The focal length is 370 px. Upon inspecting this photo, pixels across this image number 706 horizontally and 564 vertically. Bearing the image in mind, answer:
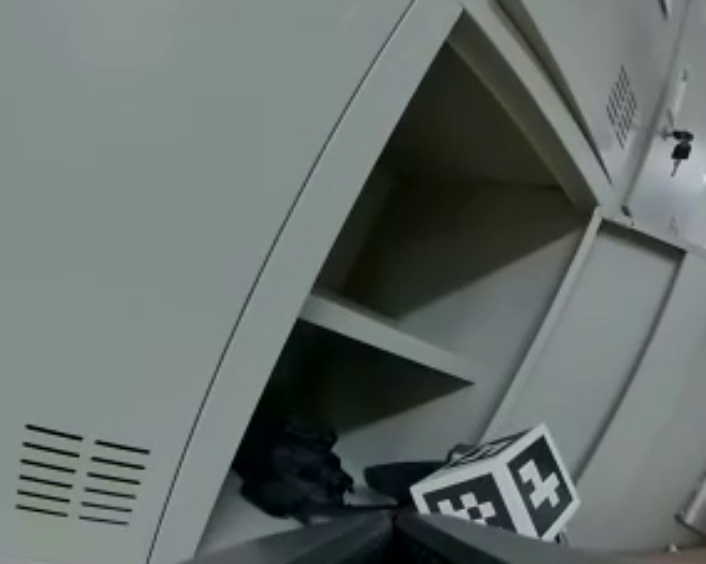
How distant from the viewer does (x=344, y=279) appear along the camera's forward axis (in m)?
0.67

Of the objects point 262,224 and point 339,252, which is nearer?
point 262,224

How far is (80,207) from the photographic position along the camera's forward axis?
0.14 meters

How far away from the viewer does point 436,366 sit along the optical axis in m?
0.36

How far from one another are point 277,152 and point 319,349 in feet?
1.69

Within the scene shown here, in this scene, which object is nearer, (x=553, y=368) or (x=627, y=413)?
(x=627, y=413)

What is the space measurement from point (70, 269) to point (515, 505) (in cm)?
25.4

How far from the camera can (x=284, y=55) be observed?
0.17 meters

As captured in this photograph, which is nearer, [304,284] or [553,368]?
[304,284]

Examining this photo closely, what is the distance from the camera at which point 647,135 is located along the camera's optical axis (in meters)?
0.37

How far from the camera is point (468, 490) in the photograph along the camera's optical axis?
190mm

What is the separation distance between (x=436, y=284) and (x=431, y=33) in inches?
13.49

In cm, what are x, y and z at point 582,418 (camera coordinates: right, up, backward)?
(21.8, -12.5, -30.1)

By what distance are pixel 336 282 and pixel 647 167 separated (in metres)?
0.50

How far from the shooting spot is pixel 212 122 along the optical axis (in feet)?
0.53

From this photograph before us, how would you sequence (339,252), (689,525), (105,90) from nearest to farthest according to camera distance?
(105,90)
(689,525)
(339,252)

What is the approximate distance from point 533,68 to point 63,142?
0.972 feet

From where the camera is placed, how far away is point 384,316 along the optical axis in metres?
0.56

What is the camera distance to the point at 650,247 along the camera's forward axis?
0.31 metres

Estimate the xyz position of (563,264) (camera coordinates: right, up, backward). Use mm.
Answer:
(222, 23, -367)

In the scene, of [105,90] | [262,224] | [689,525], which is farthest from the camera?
[689,525]

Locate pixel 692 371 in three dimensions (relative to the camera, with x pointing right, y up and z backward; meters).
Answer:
(0.310, -0.073, -0.260)

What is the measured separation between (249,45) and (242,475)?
36.3cm
